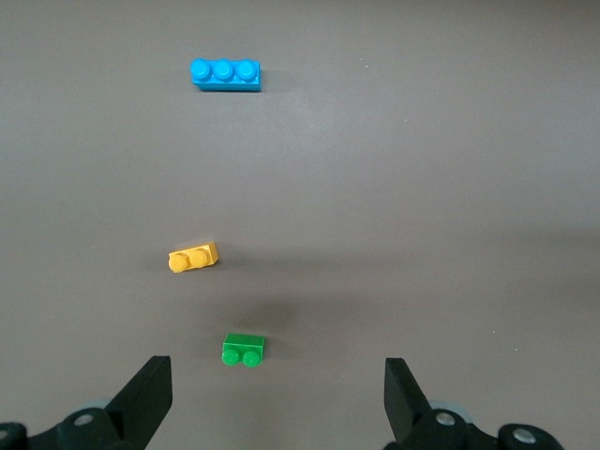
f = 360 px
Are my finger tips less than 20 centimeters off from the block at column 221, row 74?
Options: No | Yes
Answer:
No
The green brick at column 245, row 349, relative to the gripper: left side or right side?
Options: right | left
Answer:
left
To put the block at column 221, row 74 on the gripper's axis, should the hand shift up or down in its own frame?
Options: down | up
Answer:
up
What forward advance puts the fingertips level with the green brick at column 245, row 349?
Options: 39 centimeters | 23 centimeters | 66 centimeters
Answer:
39 centimeters
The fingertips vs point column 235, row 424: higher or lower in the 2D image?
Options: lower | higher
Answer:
higher
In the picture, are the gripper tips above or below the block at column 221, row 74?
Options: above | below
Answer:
below
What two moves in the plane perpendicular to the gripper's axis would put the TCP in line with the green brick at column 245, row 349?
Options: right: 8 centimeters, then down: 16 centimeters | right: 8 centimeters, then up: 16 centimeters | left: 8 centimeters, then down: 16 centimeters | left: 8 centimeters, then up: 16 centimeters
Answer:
left: 8 centimeters, then down: 16 centimeters
